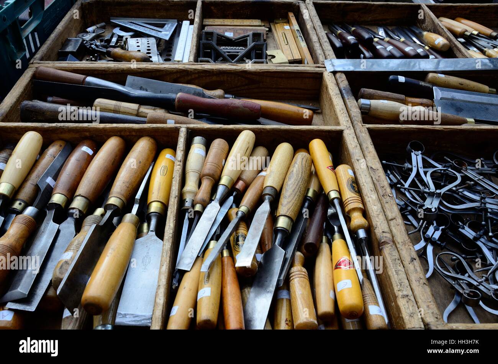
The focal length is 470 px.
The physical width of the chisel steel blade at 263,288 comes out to 1.0 inches.
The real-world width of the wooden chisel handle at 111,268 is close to 1.3 inches.
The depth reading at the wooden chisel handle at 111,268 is 21.1 inches.
